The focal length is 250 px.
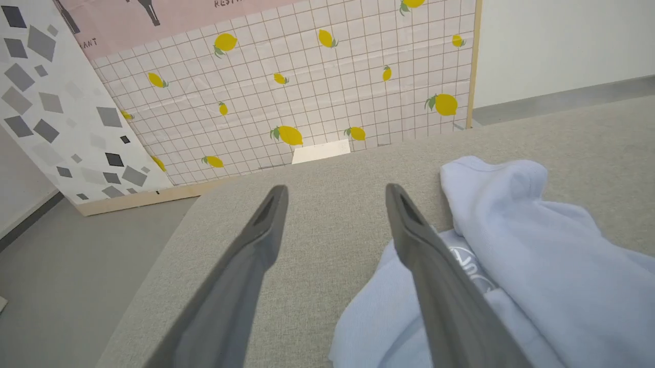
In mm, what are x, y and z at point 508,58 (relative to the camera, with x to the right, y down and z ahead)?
(741, -471, 993)

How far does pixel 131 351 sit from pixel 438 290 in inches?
13.20

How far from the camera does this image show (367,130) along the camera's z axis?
95.8 centimetres

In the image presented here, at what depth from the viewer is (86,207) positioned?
1.149 meters

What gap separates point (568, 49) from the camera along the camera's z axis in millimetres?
975

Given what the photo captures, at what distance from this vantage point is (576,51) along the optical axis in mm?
978

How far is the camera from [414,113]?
92.4 cm

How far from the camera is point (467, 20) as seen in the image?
29.82 inches

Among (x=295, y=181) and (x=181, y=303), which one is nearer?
(x=181, y=303)

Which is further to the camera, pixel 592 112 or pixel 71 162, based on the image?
pixel 71 162

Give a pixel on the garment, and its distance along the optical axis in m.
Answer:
[537,245], 0.182 m

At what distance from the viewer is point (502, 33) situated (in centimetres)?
94.1

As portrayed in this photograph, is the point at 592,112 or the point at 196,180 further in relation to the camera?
the point at 196,180

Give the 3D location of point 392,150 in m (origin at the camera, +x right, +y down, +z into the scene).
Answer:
(0.114, -0.041, 0.435)

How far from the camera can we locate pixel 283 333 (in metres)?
0.221

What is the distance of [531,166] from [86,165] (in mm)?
1442

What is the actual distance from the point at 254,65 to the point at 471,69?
0.730m

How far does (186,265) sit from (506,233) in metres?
0.360
